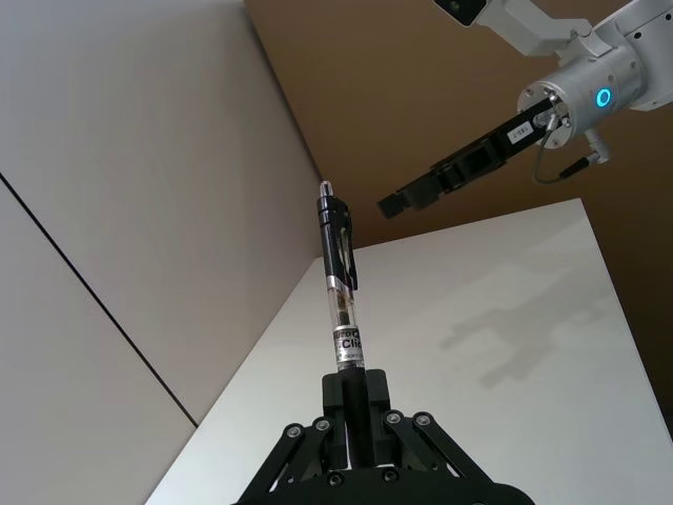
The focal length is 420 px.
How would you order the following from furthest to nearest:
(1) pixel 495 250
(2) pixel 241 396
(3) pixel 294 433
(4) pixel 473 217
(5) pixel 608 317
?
(4) pixel 473 217, (1) pixel 495 250, (2) pixel 241 396, (5) pixel 608 317, (3) pixel 294 433

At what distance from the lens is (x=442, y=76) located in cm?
70.0

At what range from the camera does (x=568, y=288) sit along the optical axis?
503 mm

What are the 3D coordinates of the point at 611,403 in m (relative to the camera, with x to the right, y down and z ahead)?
(0.239, 0.129, 0.355)

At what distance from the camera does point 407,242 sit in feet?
2.44

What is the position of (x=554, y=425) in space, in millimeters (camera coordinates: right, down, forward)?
(190, 149, 356)

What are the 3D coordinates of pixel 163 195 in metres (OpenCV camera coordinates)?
(-0.240, -0.082, 0.574)

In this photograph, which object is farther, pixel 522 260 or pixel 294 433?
pixel 522 260

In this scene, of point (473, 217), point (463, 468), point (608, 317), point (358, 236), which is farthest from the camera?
point (358, 236)

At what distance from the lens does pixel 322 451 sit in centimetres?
14.4

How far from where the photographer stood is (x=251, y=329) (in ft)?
2.21

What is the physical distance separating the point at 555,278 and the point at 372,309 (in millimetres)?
245

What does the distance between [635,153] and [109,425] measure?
841 mm

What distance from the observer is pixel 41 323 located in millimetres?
417

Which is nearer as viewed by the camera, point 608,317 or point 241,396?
point 608,317

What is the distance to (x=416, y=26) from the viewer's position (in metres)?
0.67

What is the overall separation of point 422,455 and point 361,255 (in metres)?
0.61

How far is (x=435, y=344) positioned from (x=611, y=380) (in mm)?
181

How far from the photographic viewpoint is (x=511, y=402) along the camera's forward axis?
0.39 meters

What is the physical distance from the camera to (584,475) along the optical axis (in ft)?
1.03

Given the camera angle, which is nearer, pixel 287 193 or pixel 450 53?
pixel 450 53

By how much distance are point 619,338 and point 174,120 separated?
2.064 feet

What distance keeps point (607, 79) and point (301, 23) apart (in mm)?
568
